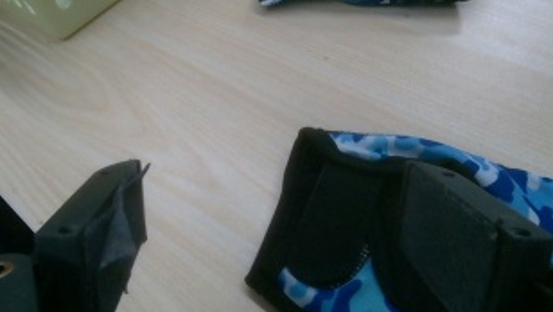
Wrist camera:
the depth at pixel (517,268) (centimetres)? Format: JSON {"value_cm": 7.0}
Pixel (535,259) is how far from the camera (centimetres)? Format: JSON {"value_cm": 7.0}
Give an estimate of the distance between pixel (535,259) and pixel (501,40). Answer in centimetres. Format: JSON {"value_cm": 16.3}
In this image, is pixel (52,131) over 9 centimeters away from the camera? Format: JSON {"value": true}
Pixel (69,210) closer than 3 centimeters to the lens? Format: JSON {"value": false}
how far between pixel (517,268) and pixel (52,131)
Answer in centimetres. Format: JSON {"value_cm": 19.4}
